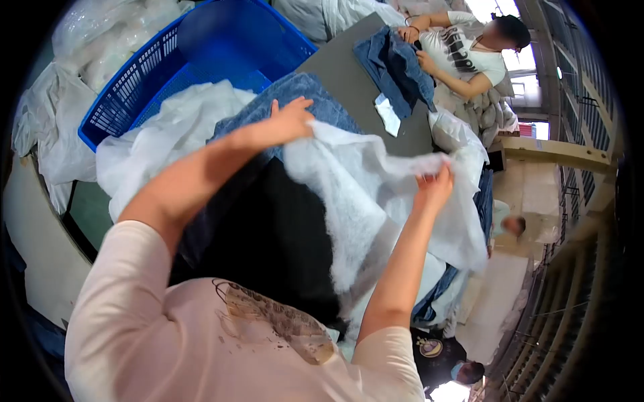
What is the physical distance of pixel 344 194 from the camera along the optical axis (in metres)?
0.44

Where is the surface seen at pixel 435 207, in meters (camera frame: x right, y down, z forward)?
(0.236, 0.006, 0.367)

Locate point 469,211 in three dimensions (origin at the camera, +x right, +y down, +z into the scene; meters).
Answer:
(0.378, 0.018, 0.414)

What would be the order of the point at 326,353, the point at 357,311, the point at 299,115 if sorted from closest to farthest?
1. the point at 326,353
2. the point at 299,115
3. the point at 357,311

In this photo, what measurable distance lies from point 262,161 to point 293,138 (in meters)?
0.07

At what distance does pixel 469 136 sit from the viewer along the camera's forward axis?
0.76 meters

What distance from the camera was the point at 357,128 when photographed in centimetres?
50.3

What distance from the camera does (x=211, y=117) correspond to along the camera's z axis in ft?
2.55

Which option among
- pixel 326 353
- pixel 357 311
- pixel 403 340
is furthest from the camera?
pixel 357 311

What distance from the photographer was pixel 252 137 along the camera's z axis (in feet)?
0.96

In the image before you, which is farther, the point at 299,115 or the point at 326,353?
the point at 299,115

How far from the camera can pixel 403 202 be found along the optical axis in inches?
21.30

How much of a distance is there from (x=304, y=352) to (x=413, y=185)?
0.46m

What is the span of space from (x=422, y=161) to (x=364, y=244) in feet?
0.77

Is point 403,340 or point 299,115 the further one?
point 299,115

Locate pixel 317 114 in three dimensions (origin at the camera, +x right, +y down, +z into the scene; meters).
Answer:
(-0.002, -0.208, 0.441)

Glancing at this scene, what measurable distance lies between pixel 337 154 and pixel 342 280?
0.28 meters

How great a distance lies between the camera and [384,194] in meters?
0.54

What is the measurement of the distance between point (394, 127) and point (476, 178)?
1.508 feet

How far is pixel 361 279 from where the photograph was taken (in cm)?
48.7

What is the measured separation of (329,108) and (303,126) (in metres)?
0.14

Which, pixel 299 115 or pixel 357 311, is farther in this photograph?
pixel 357 311

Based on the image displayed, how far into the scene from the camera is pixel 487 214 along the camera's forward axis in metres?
0.82
